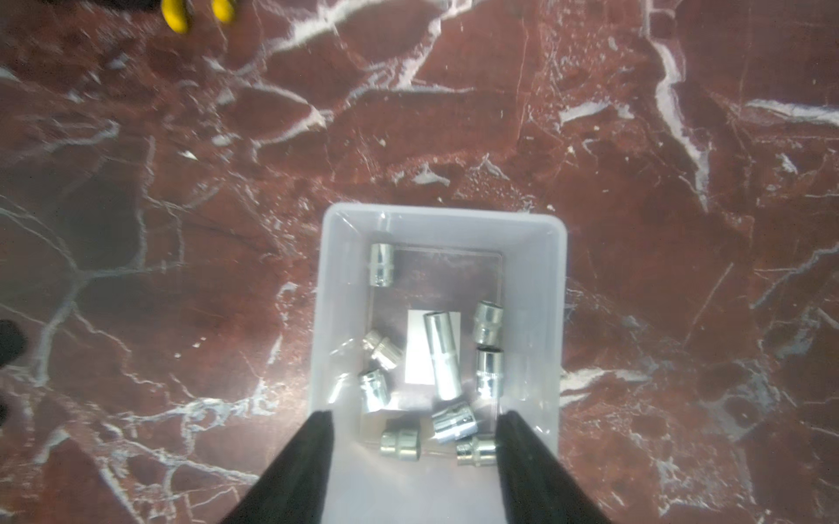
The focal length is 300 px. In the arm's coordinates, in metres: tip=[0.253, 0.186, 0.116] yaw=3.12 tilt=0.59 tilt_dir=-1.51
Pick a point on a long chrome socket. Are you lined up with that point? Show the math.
Long chrome socket: at (438, 321)
Spot straight below the gripper: (421, 360)
Error right in the picture: about 0.011 m
Error up in the picture: about 0.024 m
Picture right, in the arm's axes = (cos(yaw), sin(yaw)) = (cos(3.12), sin(3.12)) = (-1.000, 0.022)
Picture up, in the arm's axes = (-sin(yaw), cos(yaw)) = (-0.022, -1.000)
Move = error right * picture right + error up * picture up = 0.011 * (-1.000, 0.022) + 0.024 * (-0.022, -1.000) = (-0.012, -0.024) m
New position = tip + move = (0.253, 0.186) + (-0.012, -0.024) = (0.241, 0.162) m
Distance to move = sqrt((-0.012)^2 + (-0.024)^2) = 0.027 m
Lined up (within 0.02 m)? 0.027 >= 0.02, so no
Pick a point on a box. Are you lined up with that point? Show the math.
Box: at (467, 257)
Spot straight below the gripper: (421, 360)
Error right in the picture: about 0.032 m
Error up in the picture: about 0.065 m
Picture right, in the arm's axes = (cos(yaw), sin(yaw)) = (cos(3.12), sin(3.12)) = (-1.000, 0.022)
Picture up, in the arm's axes = (-sin(yaw), cos(yaw)) = (-0.022, -1.000)
Move = error right * picture right + error up * picture up = 0.032 * (-1.000, 0.022) + 0.065 * (-0.022, -1.000) = (-0.033, -0.064) m
New position = tip + move = (0.253, 0.186) + (-0.033, -0.064) = (0.220, 0.122) m
Distance to move = sqrt((-0.033)^2 + (-0.064)^2) = 0.072 m
Lined up (within 0.02 m)? 0.072 >= 0.02, so no
